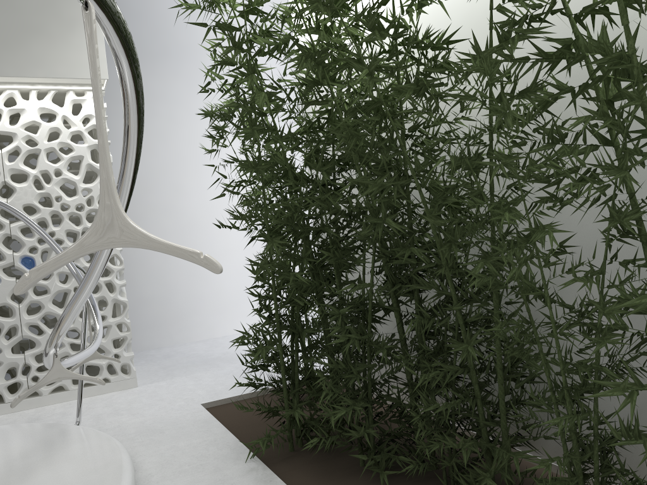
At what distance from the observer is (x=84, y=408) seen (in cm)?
524

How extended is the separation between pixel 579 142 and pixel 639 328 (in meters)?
0.91

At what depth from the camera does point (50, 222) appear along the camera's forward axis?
558cm

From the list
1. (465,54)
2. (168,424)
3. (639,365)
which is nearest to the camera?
(465,54)

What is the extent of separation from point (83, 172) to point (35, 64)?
3.60 feet

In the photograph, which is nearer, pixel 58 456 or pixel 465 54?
pixel 465 54

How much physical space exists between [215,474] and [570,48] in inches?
117

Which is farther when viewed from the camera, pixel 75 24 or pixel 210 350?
pixel 210 350

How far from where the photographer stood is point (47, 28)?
525cm

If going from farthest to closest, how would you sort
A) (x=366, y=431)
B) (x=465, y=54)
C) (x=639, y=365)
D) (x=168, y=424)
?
(x=168, y=424) > (x=366, y=431) > (x=639, y=365) > (x=465, y=54)

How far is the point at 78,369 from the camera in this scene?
5.62m

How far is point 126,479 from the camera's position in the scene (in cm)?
311

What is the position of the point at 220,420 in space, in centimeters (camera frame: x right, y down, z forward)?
(-85, 146, 459)

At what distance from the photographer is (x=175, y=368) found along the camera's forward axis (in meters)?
6.59

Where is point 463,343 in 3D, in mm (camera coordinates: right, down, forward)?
(657, 476, 2632)

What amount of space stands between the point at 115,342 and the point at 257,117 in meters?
3.92

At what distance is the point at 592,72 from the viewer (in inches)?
84.2

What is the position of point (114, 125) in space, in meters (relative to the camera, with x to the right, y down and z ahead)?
(-2.98, -1.67, 8.00)

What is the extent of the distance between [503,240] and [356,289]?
91 centimetres

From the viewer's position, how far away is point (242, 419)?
4573 mm

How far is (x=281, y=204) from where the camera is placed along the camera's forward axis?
3.53 metres

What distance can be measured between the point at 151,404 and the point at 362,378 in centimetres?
271

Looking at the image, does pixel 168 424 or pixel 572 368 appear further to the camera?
pixel 168 424
